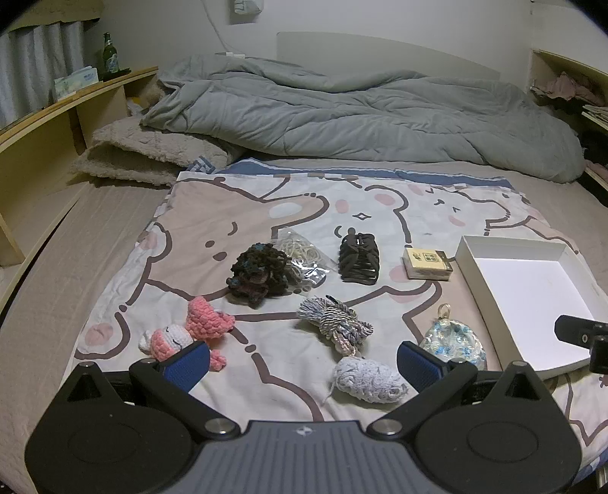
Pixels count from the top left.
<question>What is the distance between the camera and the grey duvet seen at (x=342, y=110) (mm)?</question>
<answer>804 mm</answer>
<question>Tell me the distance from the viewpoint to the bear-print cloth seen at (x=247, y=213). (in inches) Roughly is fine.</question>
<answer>22 in</answer>
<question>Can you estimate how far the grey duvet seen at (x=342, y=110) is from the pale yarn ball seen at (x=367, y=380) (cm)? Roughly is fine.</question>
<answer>84 cm</answer>
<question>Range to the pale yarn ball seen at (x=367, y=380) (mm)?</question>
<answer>272 mm</answer>
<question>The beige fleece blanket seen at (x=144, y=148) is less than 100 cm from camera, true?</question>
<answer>Yes</answer>
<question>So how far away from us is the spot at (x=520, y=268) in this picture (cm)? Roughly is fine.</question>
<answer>44 cm</answer>
